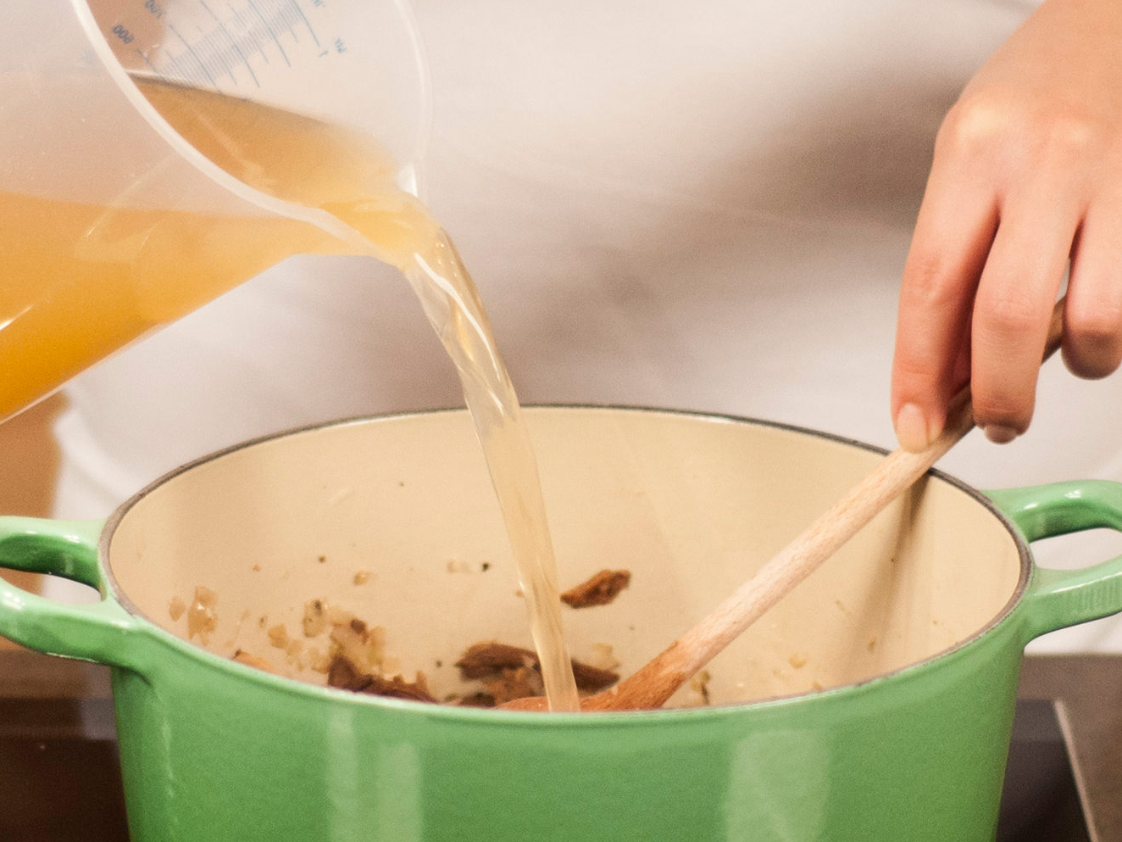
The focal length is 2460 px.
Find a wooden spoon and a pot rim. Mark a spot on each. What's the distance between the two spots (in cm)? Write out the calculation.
Wooden spoon: pixel (785, 568), depth ≈ 68.8 cm
Pot rim: pixel (541, 722), depth ≈ 54.1 cm
Gap across the image ≈ 7.4 cm
Depth gap = 68.8 - 54.1 = 14.7 cm
Total distance = sqrt(gap across the image^2 + depth gap^2) = sqrt(7.4^2 + 14.7^2) = 16.5 cm
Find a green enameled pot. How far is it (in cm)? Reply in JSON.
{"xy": [562, 808], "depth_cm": 54.9}
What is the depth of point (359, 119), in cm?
71.7
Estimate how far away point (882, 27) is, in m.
0.93
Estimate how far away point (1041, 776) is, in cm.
74.0
